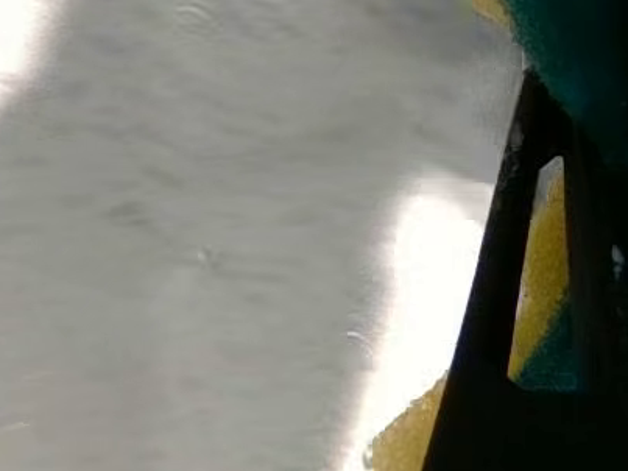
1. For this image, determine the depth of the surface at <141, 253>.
21.6 cm.
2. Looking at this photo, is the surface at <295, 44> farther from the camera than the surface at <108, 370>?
No.
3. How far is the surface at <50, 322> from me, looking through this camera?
22.6 cm.
